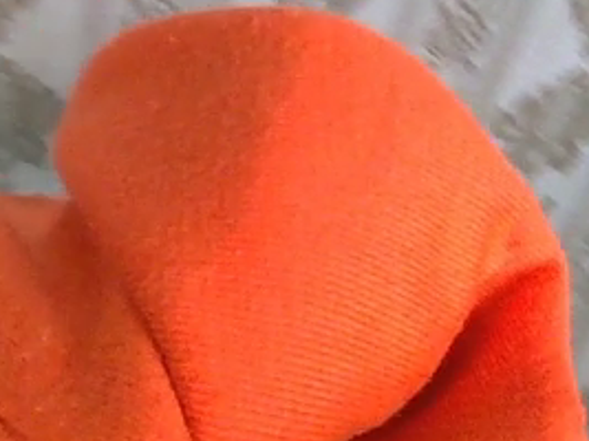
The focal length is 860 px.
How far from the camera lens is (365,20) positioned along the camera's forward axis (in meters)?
0.396

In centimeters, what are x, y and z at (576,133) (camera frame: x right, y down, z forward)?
(14.7, -4.6, 47.3)

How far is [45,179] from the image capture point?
0.427 metres

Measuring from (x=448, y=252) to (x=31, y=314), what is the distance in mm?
38

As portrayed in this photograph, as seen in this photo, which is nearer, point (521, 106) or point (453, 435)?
point (453, 435)

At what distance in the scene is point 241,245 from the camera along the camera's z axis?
73mm

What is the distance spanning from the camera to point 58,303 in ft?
0.248

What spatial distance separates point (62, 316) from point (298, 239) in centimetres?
2.2

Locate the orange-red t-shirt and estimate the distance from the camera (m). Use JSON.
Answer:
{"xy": [283, 248], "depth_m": 0.074}

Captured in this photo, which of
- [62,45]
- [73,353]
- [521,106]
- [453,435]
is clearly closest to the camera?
[73,353]

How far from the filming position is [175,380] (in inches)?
2.73

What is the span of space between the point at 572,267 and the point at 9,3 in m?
0.377

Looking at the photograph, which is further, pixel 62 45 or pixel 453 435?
pixel 62 45

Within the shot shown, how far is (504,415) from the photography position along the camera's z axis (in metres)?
0.093

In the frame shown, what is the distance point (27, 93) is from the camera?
15.22 inches

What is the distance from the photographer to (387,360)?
0.253 ft

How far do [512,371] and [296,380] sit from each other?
0.031m

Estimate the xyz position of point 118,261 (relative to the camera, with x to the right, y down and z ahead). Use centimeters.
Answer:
(-1.6, 0.4, 7.4)
